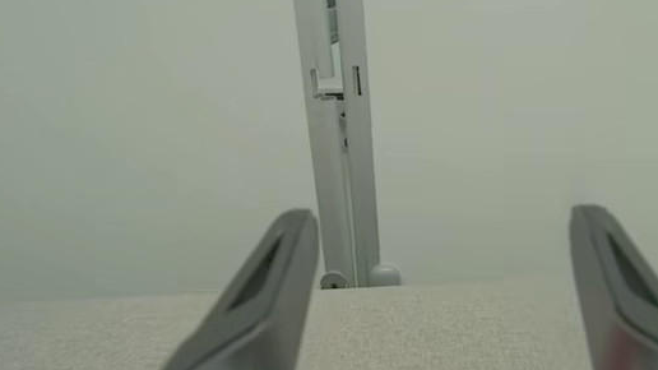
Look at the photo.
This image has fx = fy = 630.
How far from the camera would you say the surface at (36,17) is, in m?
0.781m
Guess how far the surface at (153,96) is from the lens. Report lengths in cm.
79.2cm
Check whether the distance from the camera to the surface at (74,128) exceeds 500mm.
yes
